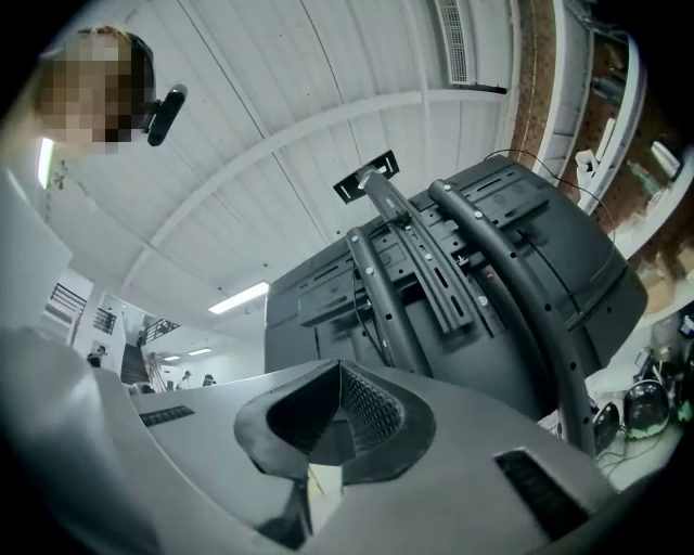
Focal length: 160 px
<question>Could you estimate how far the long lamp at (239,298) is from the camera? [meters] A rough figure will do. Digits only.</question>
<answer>2.11</answer>
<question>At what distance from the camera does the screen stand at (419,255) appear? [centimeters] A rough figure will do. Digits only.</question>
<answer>31</answer>
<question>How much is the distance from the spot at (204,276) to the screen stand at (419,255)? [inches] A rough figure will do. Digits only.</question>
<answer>113</answer>
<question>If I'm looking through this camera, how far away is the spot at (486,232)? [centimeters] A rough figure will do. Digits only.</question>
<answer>22</answer>
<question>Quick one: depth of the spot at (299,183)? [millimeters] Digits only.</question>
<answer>1510</answer>
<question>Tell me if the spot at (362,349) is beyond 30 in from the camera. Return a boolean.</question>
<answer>false</answer>
